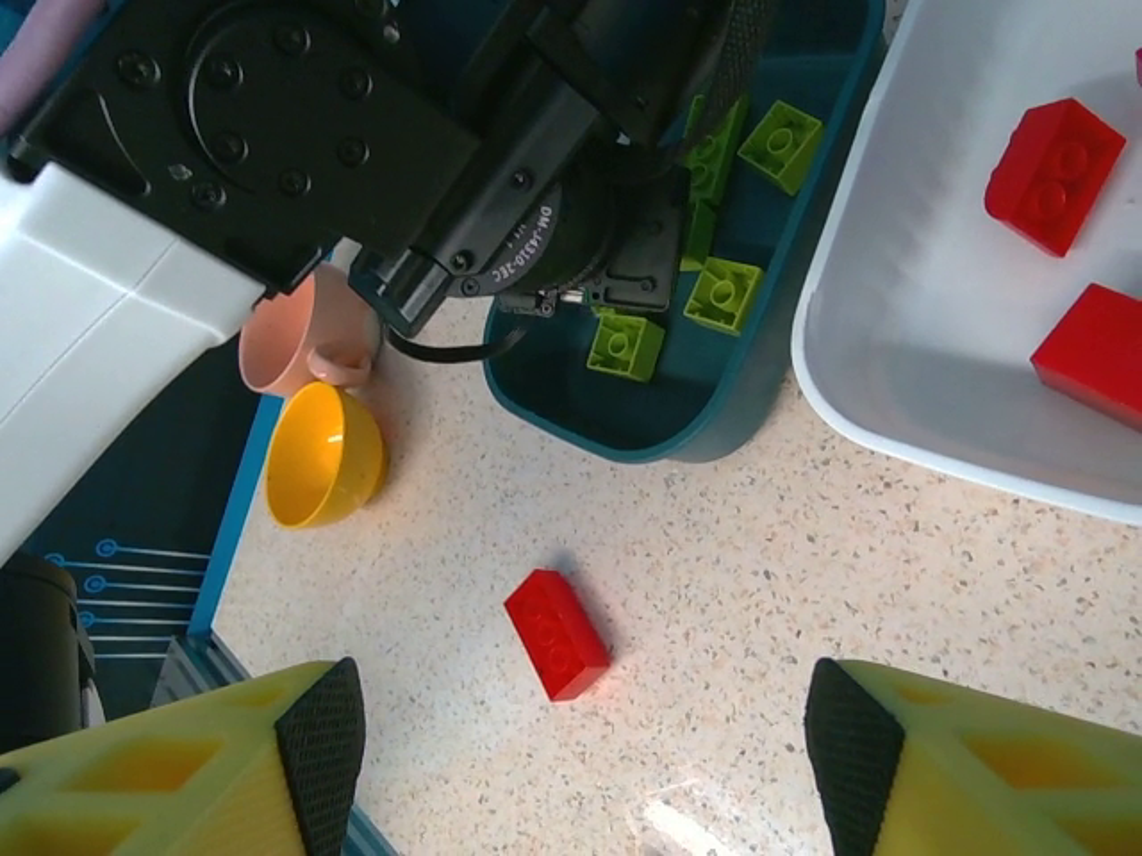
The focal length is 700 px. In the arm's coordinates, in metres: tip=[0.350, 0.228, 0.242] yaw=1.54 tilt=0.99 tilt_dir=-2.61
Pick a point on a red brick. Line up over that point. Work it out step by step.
Red brick: pixel (557, 633)
Where the gripper would land: (971, 675)
Gap right in the picture ~ -0.189 m
Gap up in the picture ~ 0.023 m
Picture right, in the arm's axes = (cos(yaw), sin(yaw)) = (cos(1.54), sin(1.54)) = (0.031, 1.000)
Picture up, in the arm's axes = (-sin(yaw), cos(yaw)) = (-1.000, 0.031)
Move = gap right * picture right + gap up * picture up = -0.189 * (0.031, 1.000) + 0.023 * (-1.000, 0.031) = (-0.029, -0.188) m
Goal = tip + move = (0.350, 0.228) + (-0.029, -0.188) = (0.321, 0.040) m
Length of the move = sqrt((-0.029)**2 + (-0.188)**2) = 0.190 m
Lined up already (within 0.02 m)? 0.190 >= 0.02, so no
